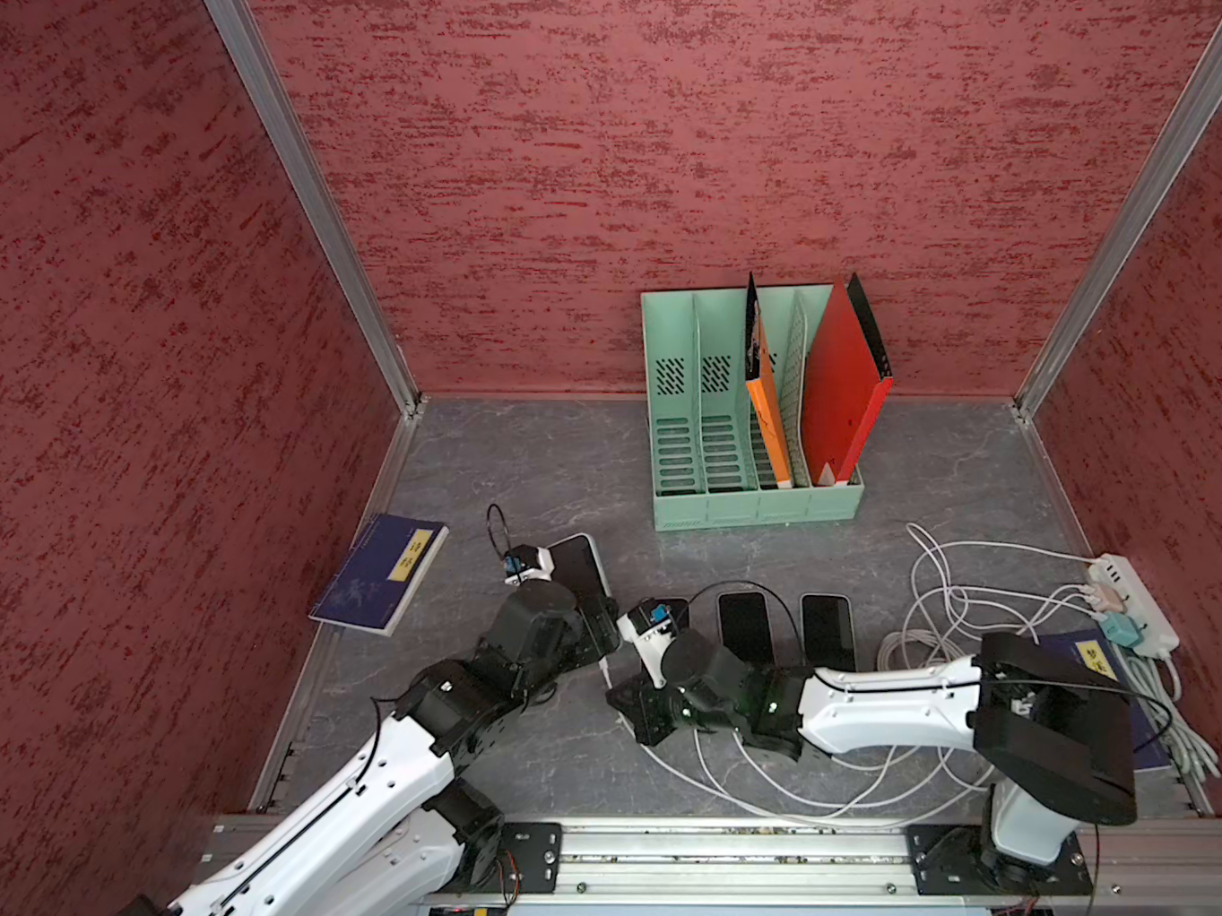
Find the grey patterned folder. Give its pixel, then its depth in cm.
(797, 329), 104.9 cm
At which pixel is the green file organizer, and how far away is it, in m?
(712, 468), 1.128 m
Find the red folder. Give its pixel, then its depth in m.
(842, 419), 0.925 m
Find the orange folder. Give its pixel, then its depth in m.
(758, 377), 0.829 m
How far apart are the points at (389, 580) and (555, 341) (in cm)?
48.6
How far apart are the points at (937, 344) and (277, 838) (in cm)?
113.6
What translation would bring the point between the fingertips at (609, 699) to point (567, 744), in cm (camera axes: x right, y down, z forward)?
-6.0, 7.5, 4.7
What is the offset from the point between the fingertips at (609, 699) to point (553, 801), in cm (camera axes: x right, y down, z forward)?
-6.8, 12.6, 0.1
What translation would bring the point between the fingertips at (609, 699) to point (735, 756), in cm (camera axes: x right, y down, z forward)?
15.8, 8.7, 3.7
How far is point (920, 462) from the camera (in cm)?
114.7
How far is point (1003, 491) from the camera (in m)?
1.10
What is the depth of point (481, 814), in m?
0.67
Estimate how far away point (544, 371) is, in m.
1.23
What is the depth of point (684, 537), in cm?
104.0
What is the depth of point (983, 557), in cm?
102.6
